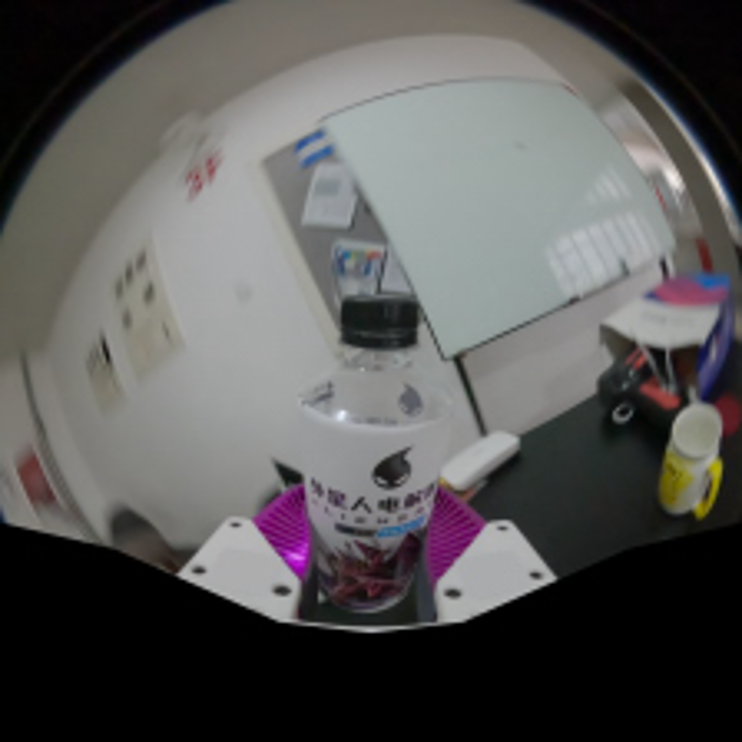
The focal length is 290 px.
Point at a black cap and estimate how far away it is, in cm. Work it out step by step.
Position in the image: (382, 319)
Opposite edges: (380, 296), (380, 346)
Apparent span = 346 - 296 = 50 px
Actual span: about 1.6 cm
Depth = focal length * actual span / apparent span = 290 * 1.6 / 50 = 9.3 cm
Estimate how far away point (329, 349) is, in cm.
120.8
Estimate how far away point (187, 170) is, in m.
1.05
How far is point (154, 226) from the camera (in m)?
1.14
